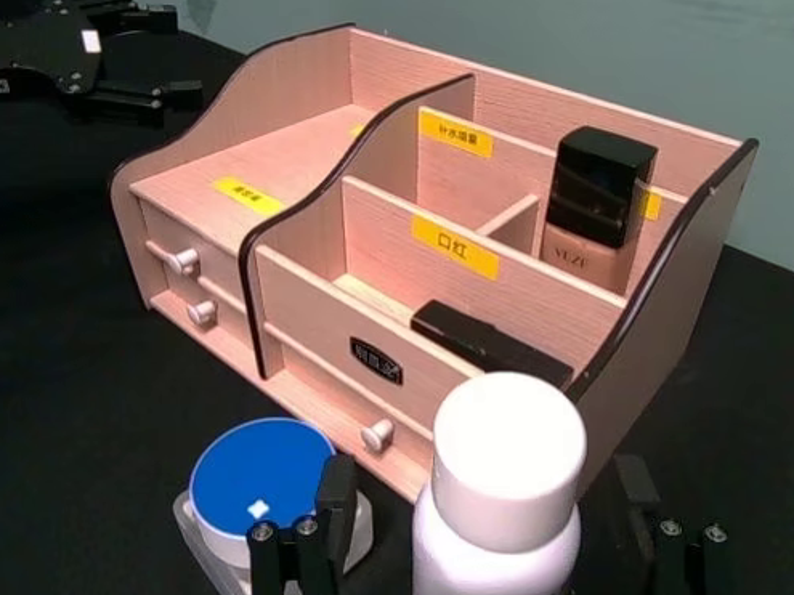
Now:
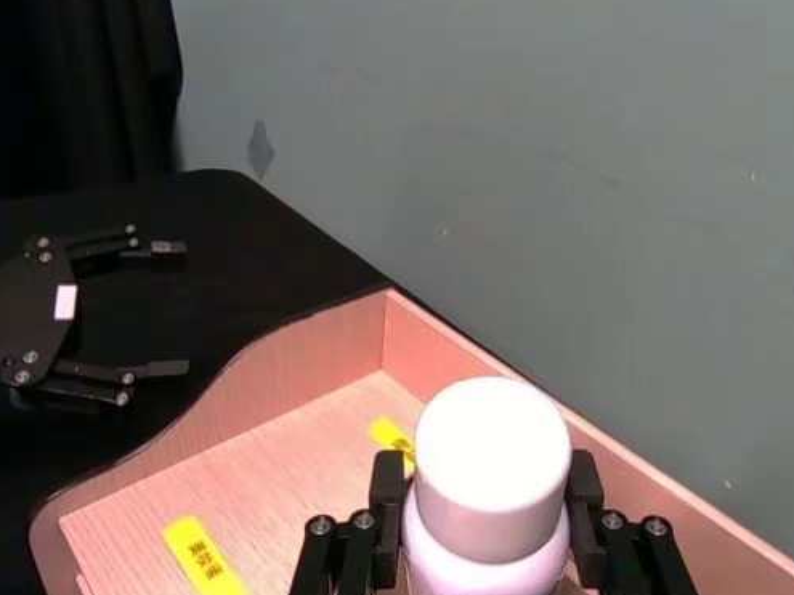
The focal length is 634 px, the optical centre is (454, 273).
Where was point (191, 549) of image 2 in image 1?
[235, 190]
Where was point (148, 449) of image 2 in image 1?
[186, 137]
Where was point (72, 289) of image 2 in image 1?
[94, 33]
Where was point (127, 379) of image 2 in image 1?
[156, 92]
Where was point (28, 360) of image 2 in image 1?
[75, 78]
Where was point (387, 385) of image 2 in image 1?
[359, 111]
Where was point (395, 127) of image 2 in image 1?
out of view
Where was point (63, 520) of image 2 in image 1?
[132, 186]
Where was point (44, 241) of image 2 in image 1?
[58, 1]
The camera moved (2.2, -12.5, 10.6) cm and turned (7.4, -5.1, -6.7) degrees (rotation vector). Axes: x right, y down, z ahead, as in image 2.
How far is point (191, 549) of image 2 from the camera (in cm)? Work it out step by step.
Match in image 1: (235, 190)
Lens distortion: small
Corrected for the turn = (235, 190) rotated by (-7.4, 5.1, 6.7) degrees = (304, 252)
Disparity in y = 252 - 549 = -297 px
Pixels from centre = 252 - 273 = -21 px
Depth = (focal length * move down - pixels from centre * move ahead) / disparity = (634 * (-12.5) - (-21) * 10.6) / (-297) = (-7925 - (-222.6)) / (-297) = -7702.4 / (-297) = 25.9 cm
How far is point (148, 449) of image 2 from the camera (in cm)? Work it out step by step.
Match in image 1: (186, 137)
Lens distortion: small
Corrected for the turn = (186, 137) rotated by (-7.4, 5.1, 6.7) degrees = (267, 198)
Disparity in y = 198 - 449 = -251 px
Pixels from centre = 198 - 273 = -75 px
Depth = (focal length * move down - pixels from centre * move ahead) / disparity = (634 * (-12.5) - (-75) * 10.6) / (-251) = (-7925 - (-795)) / (-251) = -7130 / (-251) = 28.4 cm
